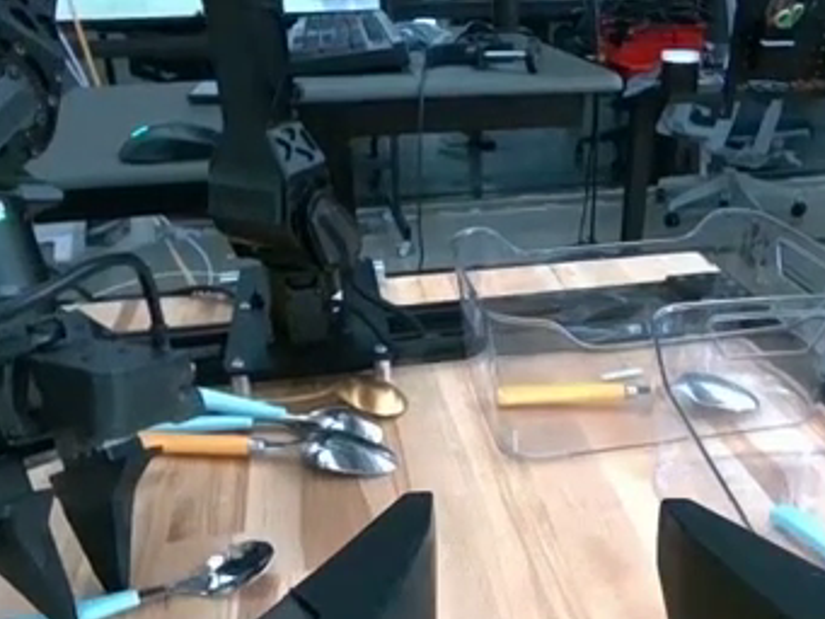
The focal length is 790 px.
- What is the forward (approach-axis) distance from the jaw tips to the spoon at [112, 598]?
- 0.238 m.
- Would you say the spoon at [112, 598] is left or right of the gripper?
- Left.
